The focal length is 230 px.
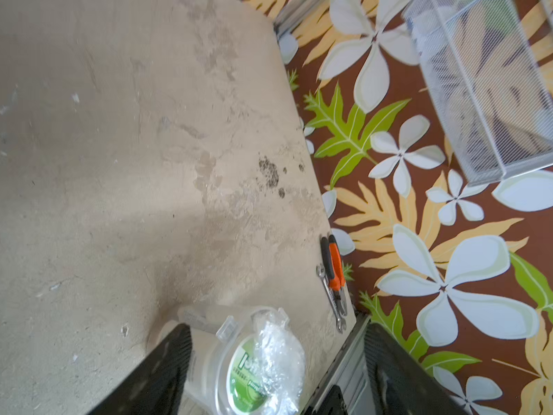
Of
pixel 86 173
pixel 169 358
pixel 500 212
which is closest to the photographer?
pixel 169 358

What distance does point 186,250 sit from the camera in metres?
0.294

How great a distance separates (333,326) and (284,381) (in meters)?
0.357

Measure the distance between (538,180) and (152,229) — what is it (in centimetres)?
57.1

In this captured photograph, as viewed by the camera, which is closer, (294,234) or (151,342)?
(151,342)

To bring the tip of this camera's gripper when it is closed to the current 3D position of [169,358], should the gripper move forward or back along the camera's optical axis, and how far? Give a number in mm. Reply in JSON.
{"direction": "back", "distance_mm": 19}

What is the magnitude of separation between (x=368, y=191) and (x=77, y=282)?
1.733 feet

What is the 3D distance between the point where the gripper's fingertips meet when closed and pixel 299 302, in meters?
0.352

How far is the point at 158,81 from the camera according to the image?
0.311 metres

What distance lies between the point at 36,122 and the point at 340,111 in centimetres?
52.5

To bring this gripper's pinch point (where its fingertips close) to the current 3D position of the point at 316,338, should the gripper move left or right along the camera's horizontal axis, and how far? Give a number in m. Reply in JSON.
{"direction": "right", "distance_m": 0.075}

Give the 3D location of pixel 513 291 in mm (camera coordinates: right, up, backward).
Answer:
(423, -139, -405)

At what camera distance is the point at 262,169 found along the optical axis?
1.387 ft

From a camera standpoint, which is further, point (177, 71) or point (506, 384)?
point (506, 384)

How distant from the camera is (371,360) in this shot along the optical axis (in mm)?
90

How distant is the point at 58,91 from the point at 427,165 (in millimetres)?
566

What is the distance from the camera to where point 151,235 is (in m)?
0.269

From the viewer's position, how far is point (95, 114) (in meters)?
0.252

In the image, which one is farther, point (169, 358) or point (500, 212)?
point (500, 212)

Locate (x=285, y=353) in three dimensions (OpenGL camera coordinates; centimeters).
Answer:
(0.7, -10.2, -17.5)

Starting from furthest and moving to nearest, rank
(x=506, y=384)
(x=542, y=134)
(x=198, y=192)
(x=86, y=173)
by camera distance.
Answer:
(x=506, y=384)
(x=542, y=134)
(x=198, y=192)
(x=86, y=173)

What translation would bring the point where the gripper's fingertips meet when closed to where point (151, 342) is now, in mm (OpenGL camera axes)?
(-134, -84, -154)

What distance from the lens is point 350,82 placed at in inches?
20.76

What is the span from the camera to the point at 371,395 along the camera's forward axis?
0.539 m

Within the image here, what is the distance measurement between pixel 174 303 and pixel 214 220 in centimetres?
10.9

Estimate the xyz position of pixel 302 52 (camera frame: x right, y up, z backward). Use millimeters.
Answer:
(66, 371, -589)

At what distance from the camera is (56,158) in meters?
0.223
